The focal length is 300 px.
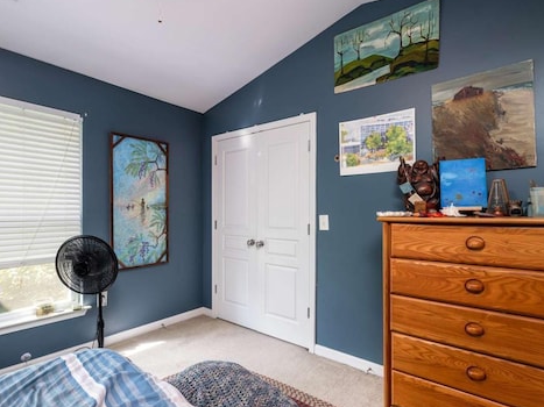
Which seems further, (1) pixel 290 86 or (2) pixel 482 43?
(1) pixel 290 86

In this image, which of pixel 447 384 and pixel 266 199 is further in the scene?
pixel 266 199

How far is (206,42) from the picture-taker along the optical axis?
2563 millimetres

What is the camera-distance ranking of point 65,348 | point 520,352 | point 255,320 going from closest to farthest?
point 520,352, point 65,348, point 255,320

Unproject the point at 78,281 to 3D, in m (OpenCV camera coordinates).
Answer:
(-1.49, 0.60, 2.19)

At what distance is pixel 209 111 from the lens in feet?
11.9

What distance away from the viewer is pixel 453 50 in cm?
211

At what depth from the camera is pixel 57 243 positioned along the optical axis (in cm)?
247

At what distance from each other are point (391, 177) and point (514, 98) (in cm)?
83

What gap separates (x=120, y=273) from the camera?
9.32 feet

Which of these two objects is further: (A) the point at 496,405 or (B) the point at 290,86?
(B) the point at 290,86

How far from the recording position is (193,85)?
3106 millimetres

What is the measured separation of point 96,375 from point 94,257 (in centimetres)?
137

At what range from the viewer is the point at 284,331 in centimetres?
289

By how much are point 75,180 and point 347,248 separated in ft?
8.08

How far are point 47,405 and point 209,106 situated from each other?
320cm

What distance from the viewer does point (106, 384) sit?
1025mm

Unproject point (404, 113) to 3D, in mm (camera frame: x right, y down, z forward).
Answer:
(985, -672, 2290)

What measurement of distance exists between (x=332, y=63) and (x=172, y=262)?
103 inches

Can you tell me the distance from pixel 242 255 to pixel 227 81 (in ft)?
6.13

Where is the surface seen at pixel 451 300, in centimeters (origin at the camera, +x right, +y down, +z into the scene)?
(96, 52, 162)

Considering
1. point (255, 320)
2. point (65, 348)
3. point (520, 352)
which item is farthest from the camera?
point (255, 320)

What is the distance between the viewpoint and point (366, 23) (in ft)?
8.11
